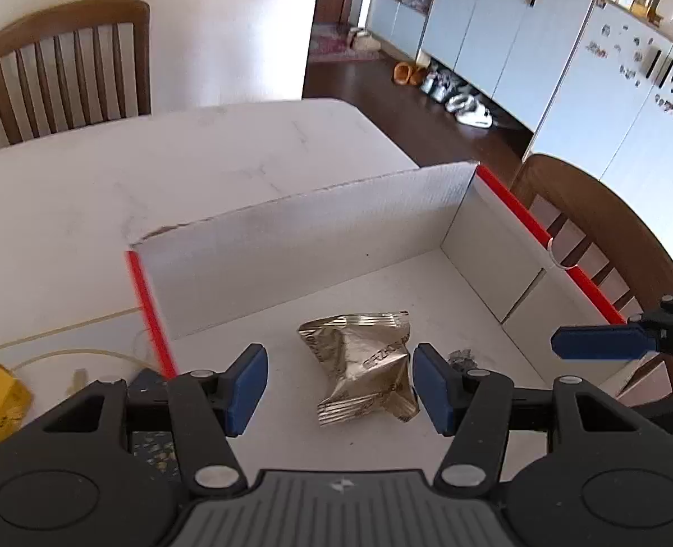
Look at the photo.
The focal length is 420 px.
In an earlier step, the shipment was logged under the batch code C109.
<question>camera to pixel (479,56) distance pls
(in m)</question>
<answer>roughly 1.99m</answer>
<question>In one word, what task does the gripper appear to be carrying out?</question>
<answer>Grasping</answer>
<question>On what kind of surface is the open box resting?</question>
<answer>The box is resting on a pale table with a marble-like top.</answer>
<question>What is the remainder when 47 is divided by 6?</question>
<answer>The remainder is 5.</answer>
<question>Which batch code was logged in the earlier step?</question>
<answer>Batch code C109</answer>
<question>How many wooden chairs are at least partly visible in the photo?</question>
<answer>Two wooden chairs</answer>
